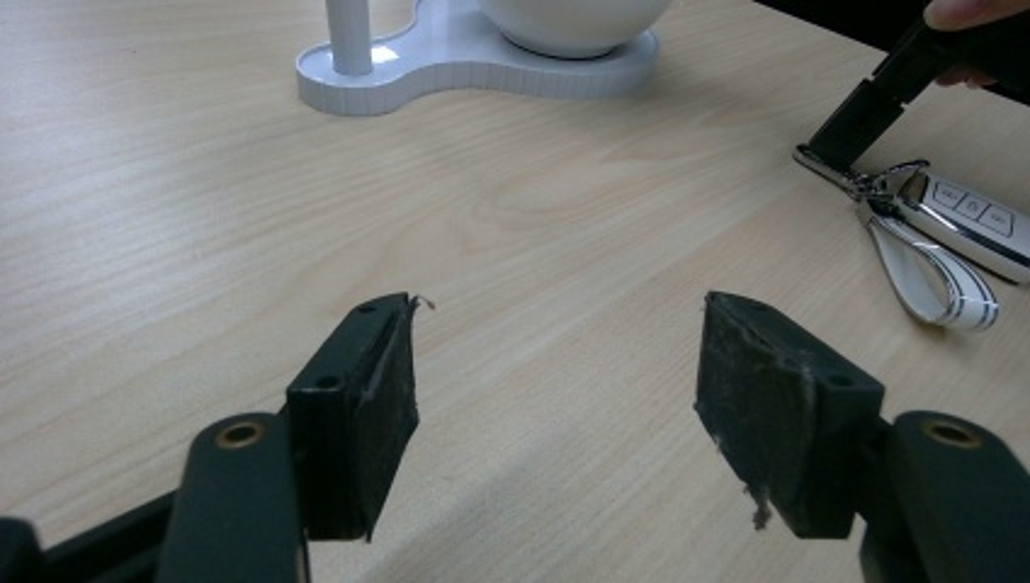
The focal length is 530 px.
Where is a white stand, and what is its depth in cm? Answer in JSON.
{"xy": [448, 54], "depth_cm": 29.8}
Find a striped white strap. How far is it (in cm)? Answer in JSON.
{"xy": [953, 304], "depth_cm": 19.3}
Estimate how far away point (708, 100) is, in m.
0.334
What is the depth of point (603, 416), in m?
0.162
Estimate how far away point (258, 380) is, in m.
0.155
